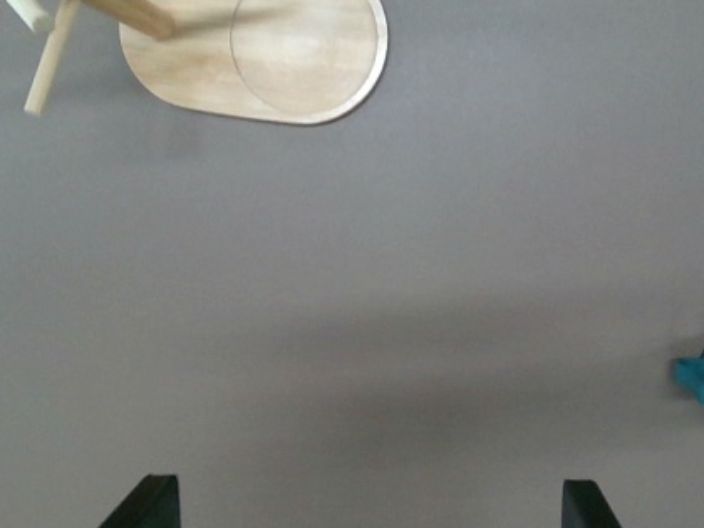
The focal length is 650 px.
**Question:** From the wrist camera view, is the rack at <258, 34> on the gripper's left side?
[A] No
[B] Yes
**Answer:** B

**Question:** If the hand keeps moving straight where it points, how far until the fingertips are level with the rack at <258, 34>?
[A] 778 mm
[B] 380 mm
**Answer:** B

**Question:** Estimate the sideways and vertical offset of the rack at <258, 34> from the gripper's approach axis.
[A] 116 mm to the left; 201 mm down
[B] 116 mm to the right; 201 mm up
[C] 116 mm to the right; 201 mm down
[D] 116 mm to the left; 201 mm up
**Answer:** D

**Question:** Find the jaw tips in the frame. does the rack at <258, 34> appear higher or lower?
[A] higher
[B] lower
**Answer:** A

